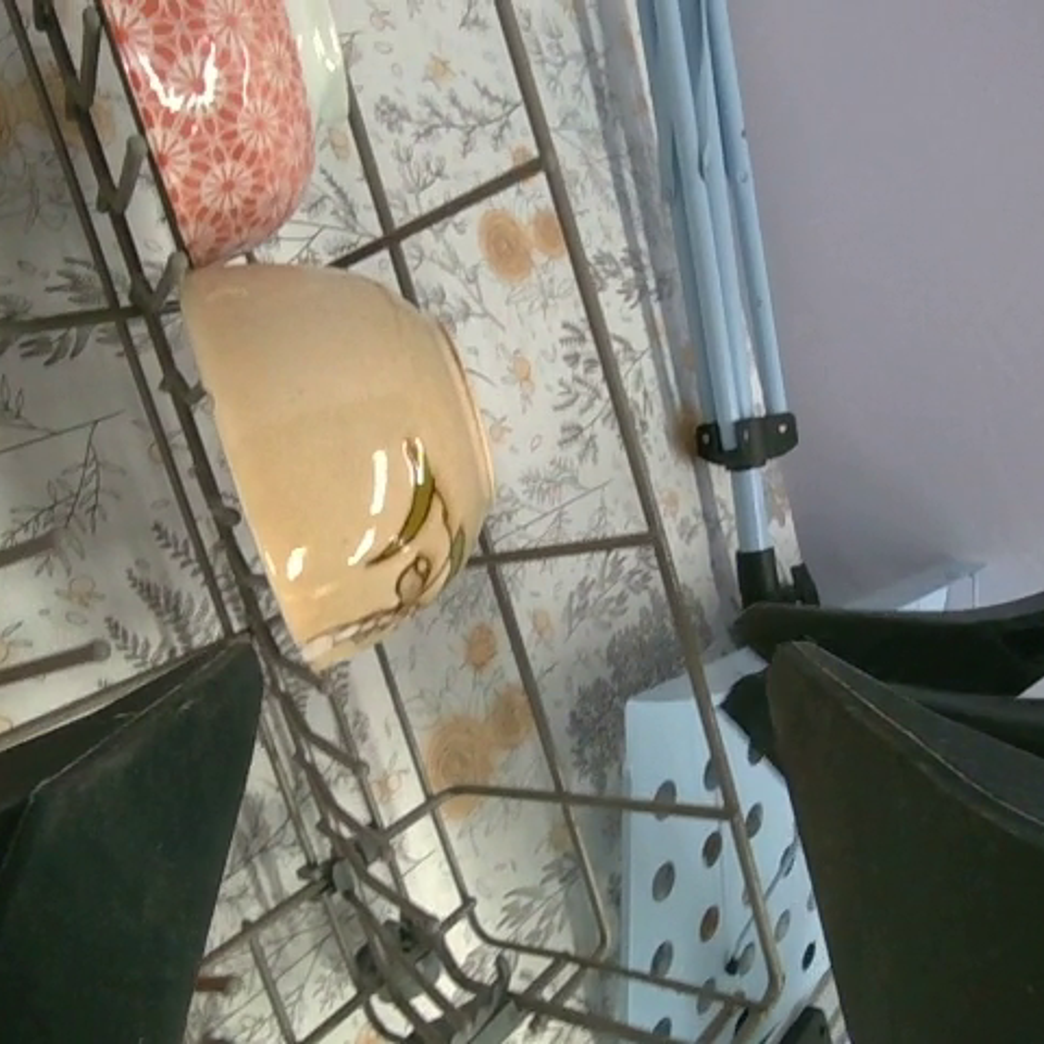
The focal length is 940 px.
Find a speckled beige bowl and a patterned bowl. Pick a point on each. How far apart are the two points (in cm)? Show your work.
Speckled beige bowl: at (327, 359), depth ≈ 22.4 cm
Patterned bowl: at (212, 59), depth ≈ 22.3 cm
Gap across the image ≈ 7.8 cm
Depth gap = 22.4 − 22.3 = 0.1 cm
Total distance = √(gap across the image² + depth gap²) = √(7.8² + 0.1²) = 7.8 cm
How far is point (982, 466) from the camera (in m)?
0.675
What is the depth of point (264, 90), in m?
0.235
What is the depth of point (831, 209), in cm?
69.2
